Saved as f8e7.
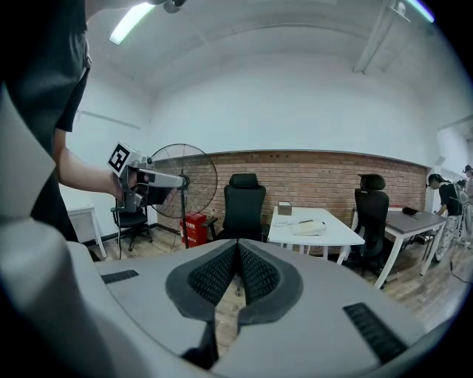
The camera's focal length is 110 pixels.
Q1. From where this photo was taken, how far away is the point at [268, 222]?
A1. Approximately 1.43m

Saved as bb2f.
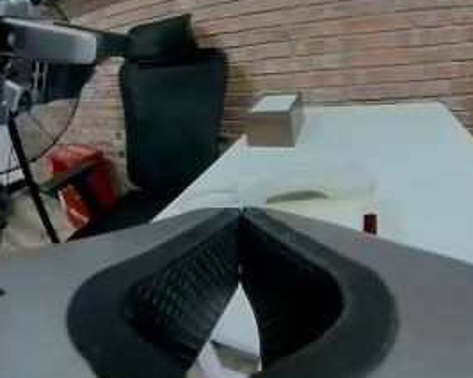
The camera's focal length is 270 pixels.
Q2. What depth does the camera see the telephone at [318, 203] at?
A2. Approximately 0.38m

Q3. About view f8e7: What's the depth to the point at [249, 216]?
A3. Approximately 1.30m

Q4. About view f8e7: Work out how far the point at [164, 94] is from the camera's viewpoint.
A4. Approximately 1.88m

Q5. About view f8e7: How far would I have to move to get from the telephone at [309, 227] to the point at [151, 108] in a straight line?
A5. Approximately 3.55m

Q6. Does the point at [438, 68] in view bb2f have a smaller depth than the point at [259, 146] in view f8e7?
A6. Yep

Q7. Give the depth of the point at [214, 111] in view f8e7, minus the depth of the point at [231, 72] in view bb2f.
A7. 0.47m

